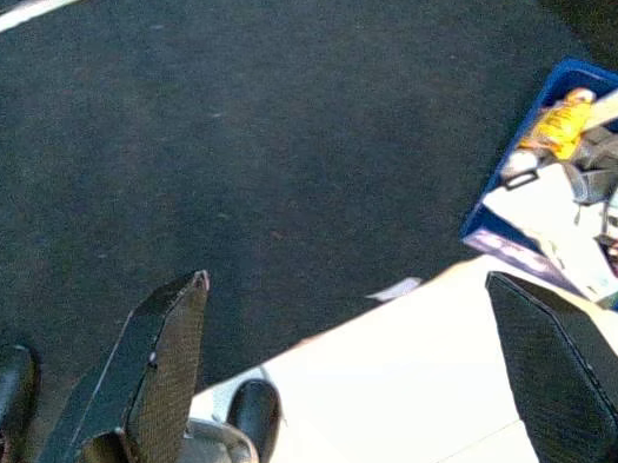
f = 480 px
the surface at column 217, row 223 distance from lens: 696 mm
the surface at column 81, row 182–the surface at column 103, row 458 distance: 700 mm
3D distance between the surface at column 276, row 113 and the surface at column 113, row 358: 670 mm
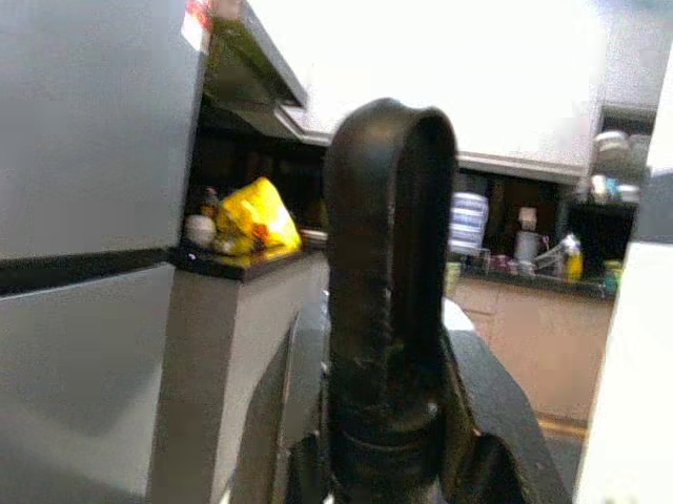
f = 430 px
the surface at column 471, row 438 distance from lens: 64 mm
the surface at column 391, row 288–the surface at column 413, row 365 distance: 15 mm
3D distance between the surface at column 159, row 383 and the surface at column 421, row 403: 829 mm
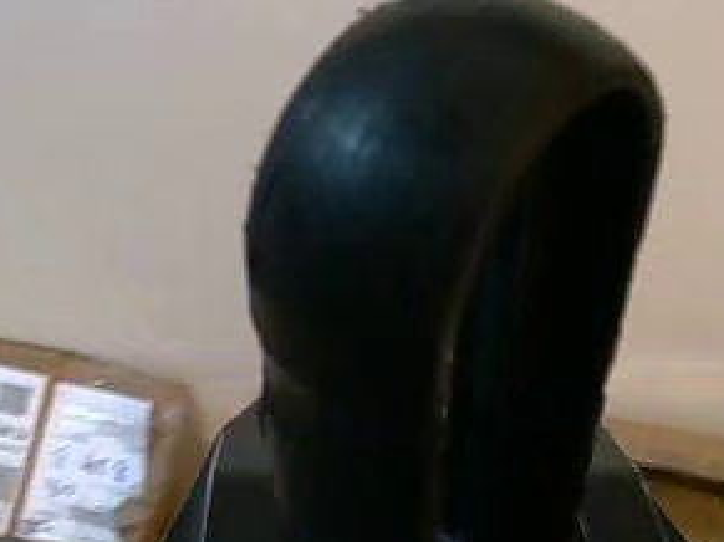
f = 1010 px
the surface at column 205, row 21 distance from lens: 565 mm
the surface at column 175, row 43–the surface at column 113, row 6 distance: 40 mm
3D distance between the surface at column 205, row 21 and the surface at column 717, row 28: 269 mm
